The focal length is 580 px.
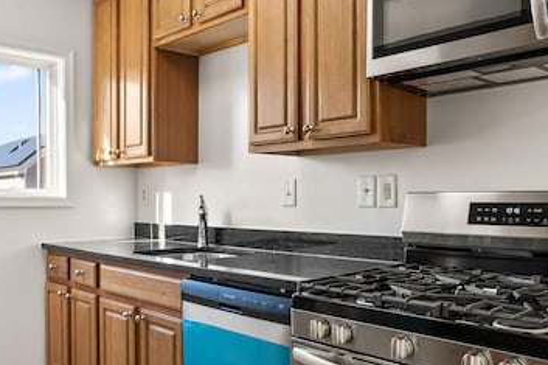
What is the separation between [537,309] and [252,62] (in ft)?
4.90

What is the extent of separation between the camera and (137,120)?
123 inches

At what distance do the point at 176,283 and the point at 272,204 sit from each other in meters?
0.72

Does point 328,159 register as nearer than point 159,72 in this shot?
Yes

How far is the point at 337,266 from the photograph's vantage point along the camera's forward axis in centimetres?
213

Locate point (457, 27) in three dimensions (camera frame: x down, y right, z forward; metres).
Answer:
(-0.43, 0.51, 1.69)

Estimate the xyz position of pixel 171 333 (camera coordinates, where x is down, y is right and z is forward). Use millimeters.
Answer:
(597, -406, 2245)

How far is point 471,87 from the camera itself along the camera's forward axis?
1.97 metres

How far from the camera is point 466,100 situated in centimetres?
204

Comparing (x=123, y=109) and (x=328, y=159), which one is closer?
(x=328, y=159)

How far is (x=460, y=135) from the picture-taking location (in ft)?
6.72

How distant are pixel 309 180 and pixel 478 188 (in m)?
0.80

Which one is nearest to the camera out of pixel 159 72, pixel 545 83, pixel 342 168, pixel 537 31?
pixel 537 31

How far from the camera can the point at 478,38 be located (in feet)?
5.35

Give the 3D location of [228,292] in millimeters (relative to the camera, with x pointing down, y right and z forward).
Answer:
(372, -152, 1927)

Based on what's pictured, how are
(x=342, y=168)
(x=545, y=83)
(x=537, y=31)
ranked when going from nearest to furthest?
(x=537, y=31), (x=545, y=83), (x=342, y=168)

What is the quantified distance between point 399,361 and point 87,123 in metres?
2.72

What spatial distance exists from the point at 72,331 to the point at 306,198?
1.47 metres

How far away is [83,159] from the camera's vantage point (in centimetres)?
350

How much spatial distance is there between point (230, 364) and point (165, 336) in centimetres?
47

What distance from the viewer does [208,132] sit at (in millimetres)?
3158

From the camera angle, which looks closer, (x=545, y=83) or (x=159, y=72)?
(x=545, y=83)

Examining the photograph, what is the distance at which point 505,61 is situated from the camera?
5.51 ft
